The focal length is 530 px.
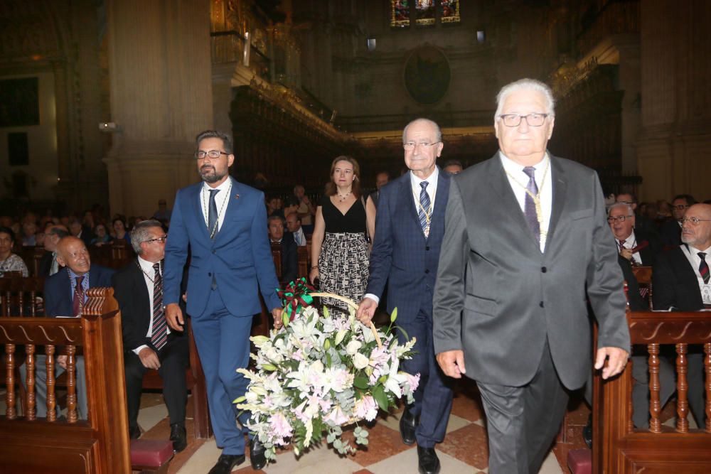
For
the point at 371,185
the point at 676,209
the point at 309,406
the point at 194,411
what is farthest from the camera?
the point at 371,185

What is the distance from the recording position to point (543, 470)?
10.2ft

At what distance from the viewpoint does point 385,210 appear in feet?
10.7

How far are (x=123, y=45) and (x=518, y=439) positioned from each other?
1187 centimetres

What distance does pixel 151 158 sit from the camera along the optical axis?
11.3 meters

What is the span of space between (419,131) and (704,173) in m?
11.0

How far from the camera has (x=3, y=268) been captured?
5.26 m

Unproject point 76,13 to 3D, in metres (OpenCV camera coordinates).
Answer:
(-9.77, -7.81, 18.62)

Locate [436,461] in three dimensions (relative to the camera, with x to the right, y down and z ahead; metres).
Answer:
(0.47, 1.30, 3.08)

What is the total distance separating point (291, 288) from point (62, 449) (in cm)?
130

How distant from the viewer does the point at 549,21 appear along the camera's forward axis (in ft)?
76.0

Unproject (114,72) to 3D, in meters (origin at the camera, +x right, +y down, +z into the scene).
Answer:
(-5.17, -3.53, 11.42)

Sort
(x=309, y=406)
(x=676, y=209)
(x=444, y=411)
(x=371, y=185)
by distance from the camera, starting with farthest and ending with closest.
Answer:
(x=371, y=185) → (x=676, y=209) → (x=444, y=411) → (x=309, y=406)

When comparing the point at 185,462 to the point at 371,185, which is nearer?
the point at 185,462

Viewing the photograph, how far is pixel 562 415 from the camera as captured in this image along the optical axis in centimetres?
216

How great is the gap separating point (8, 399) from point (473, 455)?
8.47ft

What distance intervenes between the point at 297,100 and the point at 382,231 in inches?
707

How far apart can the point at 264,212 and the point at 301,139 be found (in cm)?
1655

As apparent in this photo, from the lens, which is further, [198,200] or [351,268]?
[351,268]

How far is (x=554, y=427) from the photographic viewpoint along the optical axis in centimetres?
213

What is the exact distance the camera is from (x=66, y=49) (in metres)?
18.5

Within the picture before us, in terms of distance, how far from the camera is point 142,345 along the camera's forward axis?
3.54 metres

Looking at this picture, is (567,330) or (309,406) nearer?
(567,330)
